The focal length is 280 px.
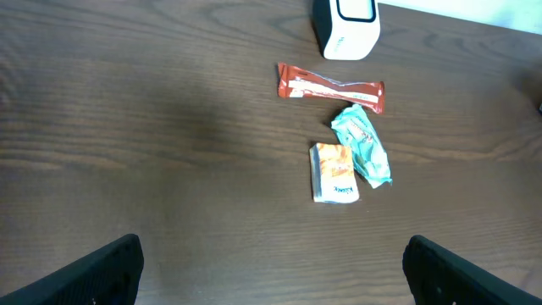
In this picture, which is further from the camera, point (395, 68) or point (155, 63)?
point (395, 68)

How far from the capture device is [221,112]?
0.362 metres

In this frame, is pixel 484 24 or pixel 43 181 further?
pixel 484 24

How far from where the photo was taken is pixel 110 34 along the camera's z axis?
358 millimetres

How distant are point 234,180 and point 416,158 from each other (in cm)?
28.9

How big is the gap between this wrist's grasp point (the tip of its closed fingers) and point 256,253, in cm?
22.9

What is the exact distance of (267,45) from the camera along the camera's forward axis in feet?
1.401

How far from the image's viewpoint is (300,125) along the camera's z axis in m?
0.389

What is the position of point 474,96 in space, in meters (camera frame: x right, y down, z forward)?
(0.392, -0.111, 0.530)

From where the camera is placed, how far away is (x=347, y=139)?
0.380 metres

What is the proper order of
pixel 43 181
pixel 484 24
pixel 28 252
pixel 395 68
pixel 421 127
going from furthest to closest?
pixel 484 24 > pixel 395 68 > pixel 421 127 > pixel 43 181 > pixel 28 252

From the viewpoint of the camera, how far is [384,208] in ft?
1.241

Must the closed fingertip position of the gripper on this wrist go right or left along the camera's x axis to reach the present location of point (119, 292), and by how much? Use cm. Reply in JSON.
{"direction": "left", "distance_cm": 4.6}

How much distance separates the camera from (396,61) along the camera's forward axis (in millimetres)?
501

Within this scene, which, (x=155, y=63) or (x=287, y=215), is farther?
(x=155, y=63)

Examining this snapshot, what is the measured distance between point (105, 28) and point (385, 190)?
44.0 cm

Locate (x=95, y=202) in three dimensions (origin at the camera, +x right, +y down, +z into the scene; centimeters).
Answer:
(-18.4, 5.1, 28.2)

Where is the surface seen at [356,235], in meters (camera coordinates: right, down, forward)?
(0.106, 0.106, 0.352)

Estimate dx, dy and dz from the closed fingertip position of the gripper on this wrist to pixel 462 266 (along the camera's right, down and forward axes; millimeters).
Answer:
(50, -4, -25)

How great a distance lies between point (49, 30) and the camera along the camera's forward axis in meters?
0.336

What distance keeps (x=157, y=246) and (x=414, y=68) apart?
0.513 metres

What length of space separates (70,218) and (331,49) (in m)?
0.406

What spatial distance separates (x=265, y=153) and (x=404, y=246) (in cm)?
22.3

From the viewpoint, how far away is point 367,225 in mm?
361

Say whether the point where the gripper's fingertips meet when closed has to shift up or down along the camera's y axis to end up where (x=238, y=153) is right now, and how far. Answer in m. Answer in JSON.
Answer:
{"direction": "up", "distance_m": 0.033}

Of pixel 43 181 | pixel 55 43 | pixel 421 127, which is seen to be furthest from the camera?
pixel 421 127

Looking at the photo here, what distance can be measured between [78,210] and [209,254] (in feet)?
0.458
